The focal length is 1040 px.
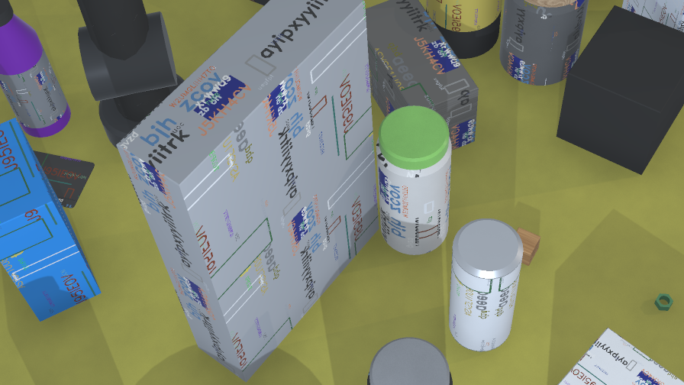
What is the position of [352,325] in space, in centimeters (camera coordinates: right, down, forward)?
(0.9, 11.5, 90.3)

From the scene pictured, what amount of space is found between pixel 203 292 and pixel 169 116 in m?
0.159

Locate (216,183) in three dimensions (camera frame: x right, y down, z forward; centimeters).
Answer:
(-8.1, -0.6, 67.0)

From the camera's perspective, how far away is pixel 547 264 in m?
0.924

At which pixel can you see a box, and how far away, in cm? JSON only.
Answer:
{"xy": [624, 89], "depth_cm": 90.9}

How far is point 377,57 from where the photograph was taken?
0.970 m

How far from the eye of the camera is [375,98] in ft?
3.393

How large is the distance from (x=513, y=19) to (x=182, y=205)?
1.471 feet

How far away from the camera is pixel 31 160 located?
2.740ft

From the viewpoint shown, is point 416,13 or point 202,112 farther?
point 416,13

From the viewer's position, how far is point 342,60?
2.388ft

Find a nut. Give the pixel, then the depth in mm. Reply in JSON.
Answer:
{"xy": [666, 298], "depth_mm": 895}

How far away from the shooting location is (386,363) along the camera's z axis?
74.5 centimetres

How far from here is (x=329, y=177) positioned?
31.83 inches

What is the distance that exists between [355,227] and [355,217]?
0.015 meters

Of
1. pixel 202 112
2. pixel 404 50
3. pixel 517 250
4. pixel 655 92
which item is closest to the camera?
pixel 202 112

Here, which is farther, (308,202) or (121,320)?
(121,320)

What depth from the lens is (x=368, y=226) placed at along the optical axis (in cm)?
93.0

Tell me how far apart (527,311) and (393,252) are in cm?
13.1
